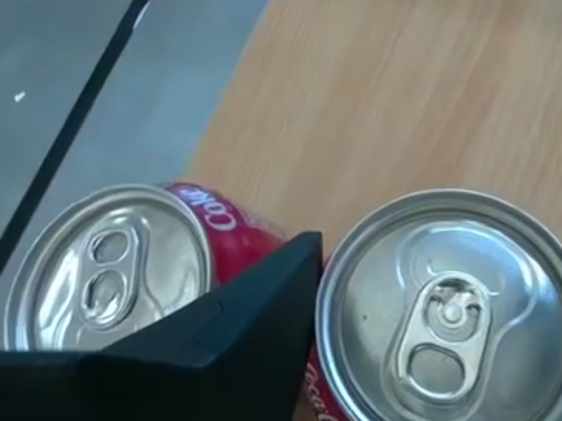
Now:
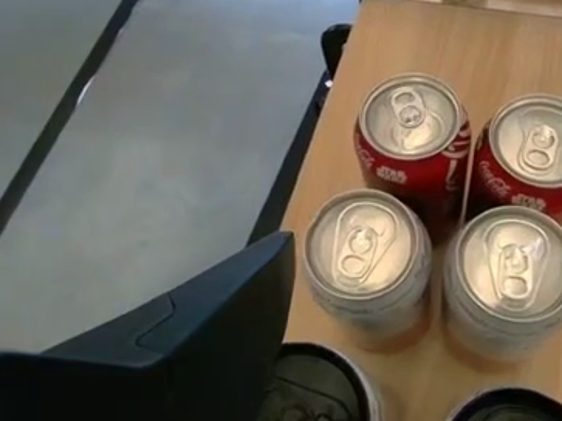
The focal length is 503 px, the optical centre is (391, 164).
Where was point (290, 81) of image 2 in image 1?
hidden
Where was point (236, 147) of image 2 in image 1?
hidden
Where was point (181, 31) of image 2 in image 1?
out of view
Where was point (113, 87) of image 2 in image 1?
[166, 13]
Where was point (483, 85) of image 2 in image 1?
[449, 110]
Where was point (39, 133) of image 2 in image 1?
[97, 60]
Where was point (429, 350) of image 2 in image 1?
out of view
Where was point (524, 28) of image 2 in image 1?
[539, 6]
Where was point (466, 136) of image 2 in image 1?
hidden
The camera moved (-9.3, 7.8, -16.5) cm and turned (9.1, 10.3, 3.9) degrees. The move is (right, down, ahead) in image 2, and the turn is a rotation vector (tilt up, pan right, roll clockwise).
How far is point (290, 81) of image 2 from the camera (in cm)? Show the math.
Same point in image 1: hidden, so can't triangulate
Depth ≈ 159.7 cm
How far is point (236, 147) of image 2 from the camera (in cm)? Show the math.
Same point in image 1: hidden, so can't triangulate
Depth ≈ 149.2 cm
